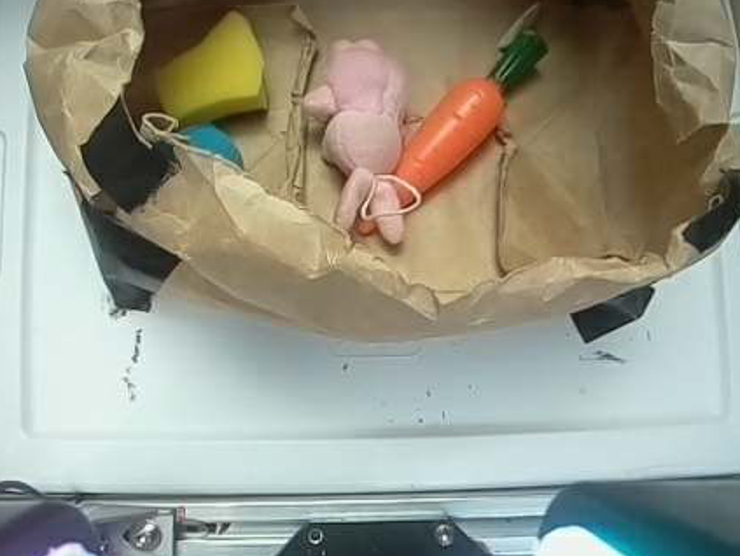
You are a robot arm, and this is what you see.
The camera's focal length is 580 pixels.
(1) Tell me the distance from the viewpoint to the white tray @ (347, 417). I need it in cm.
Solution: 28.2 cm
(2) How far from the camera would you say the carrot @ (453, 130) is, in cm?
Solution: 29.1 cm
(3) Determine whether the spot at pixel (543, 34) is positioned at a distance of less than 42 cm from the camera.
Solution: yep
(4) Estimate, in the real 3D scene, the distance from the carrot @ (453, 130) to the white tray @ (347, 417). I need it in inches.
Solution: 5.9 in
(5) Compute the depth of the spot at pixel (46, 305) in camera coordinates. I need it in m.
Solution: 0.277 m
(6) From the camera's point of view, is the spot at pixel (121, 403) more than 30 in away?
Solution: nope
